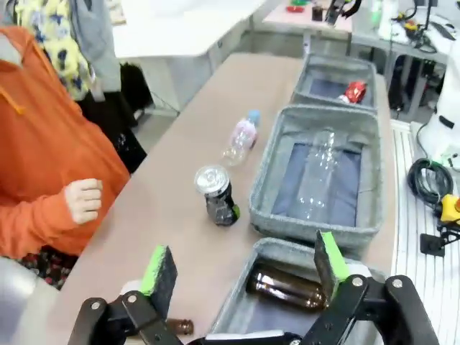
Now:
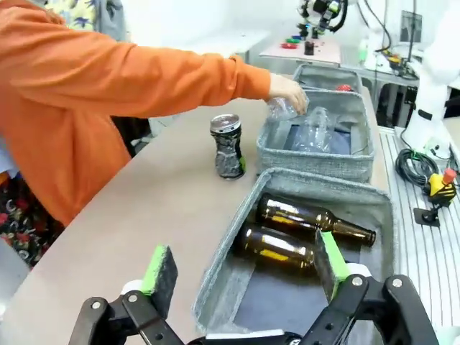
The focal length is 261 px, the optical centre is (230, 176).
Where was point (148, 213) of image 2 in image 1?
[142, 268]
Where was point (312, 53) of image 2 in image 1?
[320, 19]
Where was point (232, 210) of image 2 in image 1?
[225, 269]
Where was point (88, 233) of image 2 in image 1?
[88, 288]
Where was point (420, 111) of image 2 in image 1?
[441, 118]
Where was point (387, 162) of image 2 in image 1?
[399, 173]
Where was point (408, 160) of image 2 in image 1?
[422, 170]
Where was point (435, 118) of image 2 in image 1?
[457, 127]
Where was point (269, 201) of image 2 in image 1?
[260, 276]
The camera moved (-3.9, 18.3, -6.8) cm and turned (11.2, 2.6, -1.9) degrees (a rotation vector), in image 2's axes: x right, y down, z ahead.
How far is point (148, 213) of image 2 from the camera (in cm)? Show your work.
Match in image 1: (142, 268)
Lens distortion: too large to triangulate
Depth by eye ≈ 47.4 cm
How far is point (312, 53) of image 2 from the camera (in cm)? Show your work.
Match in image 1: (320, 19)
Lens distortion: too large to triangulate
Depth by eye ≈ 173.0 cm
